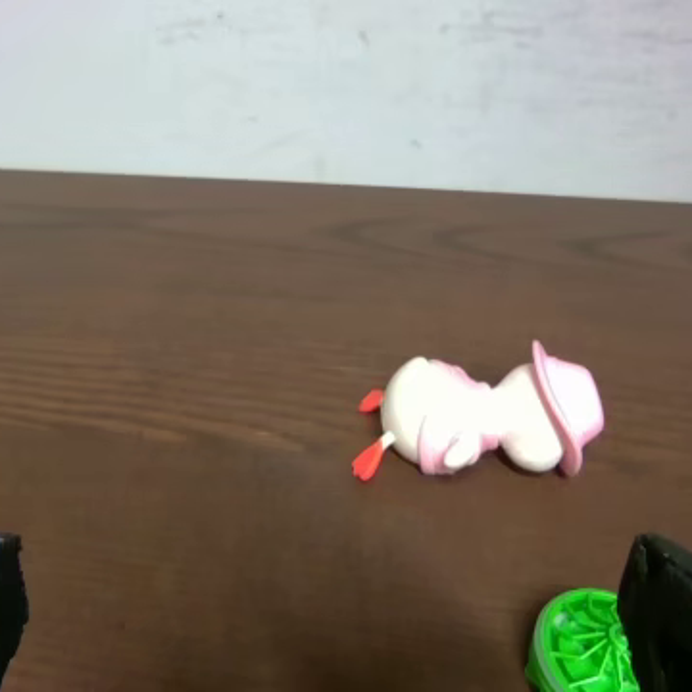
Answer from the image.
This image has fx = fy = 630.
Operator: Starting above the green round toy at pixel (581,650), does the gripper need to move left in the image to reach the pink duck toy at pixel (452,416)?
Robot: yes
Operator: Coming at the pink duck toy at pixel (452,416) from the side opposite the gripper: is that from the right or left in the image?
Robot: right
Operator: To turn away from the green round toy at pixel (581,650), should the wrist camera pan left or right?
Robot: left
